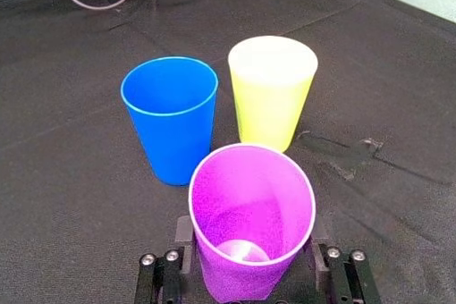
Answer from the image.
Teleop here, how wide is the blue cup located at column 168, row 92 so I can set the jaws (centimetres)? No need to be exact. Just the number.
5
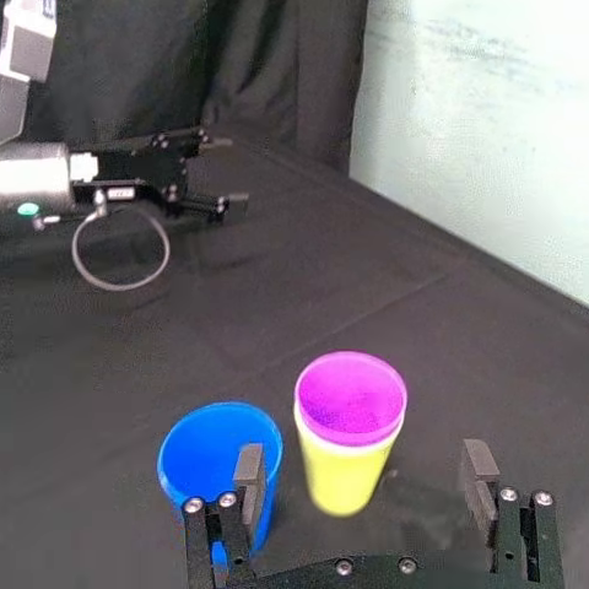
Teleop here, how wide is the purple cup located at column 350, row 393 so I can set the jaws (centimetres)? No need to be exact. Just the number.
6
